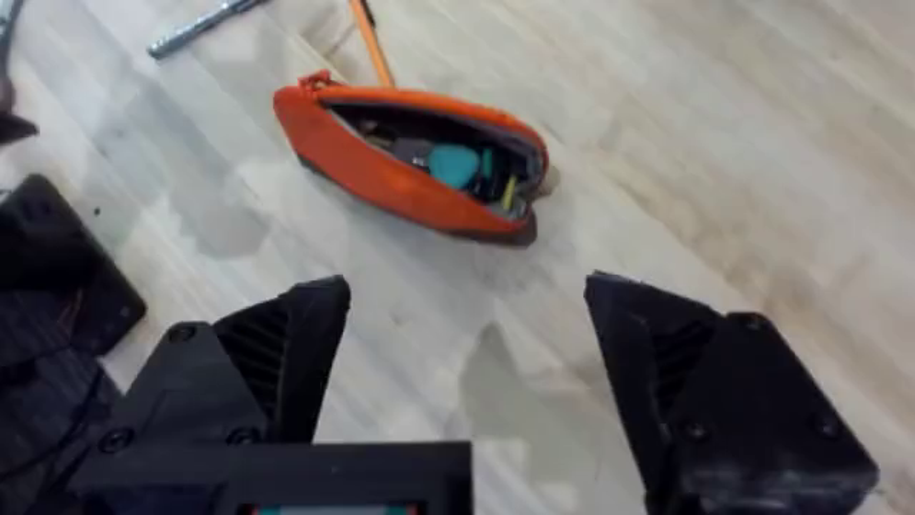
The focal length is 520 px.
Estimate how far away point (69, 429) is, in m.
1.436
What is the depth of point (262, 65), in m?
0.512
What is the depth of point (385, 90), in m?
0.374
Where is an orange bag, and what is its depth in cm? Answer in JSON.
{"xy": [382, 155], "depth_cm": 37.4}
